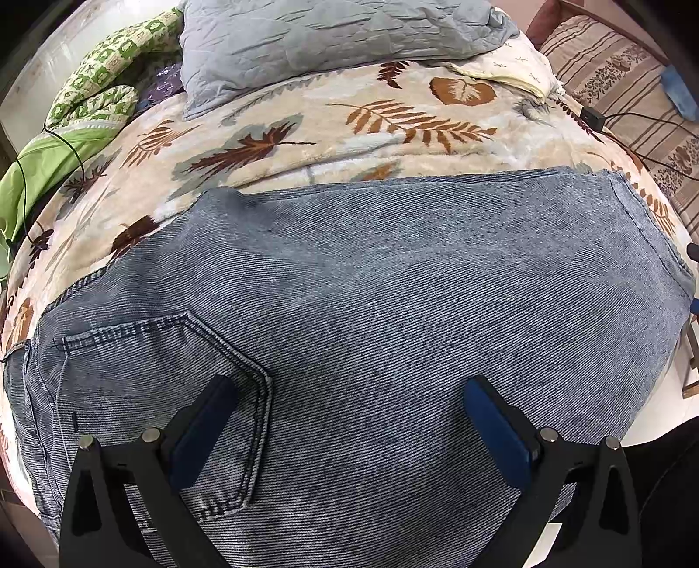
The spot at pixel (x=342, y=202) is how far from the back pocket at (x=174, y=372)?
A. 13 cm
B. 6 cm
A
What is the true 3D distance from the spot at pixel (x=475, y=177) to the leaf-print blanket at (x=305, y=135)?
A. 10 cm
B. 16 cm
B
Could you estimate how far the leaf-print blanket at (x=305, y=135) is from the camera?
A. 22 cm
B. 7 cm
C. 12 cm
A
